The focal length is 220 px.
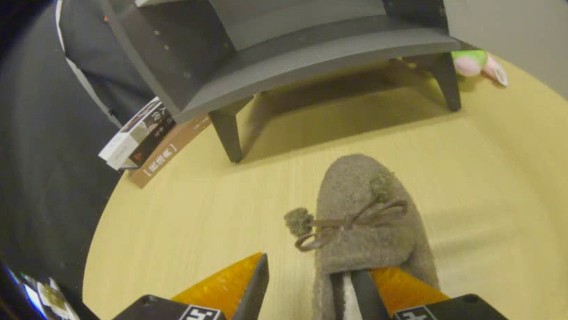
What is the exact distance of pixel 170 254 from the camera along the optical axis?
0.863ft

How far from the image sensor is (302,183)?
11.12 inches

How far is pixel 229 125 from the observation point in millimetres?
343

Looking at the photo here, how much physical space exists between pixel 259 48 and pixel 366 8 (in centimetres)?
27.0

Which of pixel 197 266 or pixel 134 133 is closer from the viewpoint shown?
pixel 197 266

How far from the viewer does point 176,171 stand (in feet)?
1.497

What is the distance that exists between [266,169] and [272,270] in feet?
0.577

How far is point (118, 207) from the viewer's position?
0.461m

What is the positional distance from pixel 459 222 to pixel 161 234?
0.408 metres

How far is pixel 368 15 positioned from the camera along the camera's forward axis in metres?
0.378

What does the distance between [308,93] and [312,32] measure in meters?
0.154

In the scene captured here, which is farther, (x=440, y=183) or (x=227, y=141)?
(x=227, y=141)

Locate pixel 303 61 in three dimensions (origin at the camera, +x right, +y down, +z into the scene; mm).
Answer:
(20, -135, 243)

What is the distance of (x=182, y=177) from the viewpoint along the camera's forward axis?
425 mm

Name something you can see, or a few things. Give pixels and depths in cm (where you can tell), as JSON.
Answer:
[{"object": "shoe cabinet", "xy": [301, 55], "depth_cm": 26.2}, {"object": "grey fuzzy shoe", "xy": [366, 207]}]

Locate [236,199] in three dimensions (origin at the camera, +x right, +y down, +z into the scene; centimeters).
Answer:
(-6.8, 6.3, 30.8)

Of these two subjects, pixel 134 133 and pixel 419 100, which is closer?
pixel 419 100

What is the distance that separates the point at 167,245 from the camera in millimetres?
281
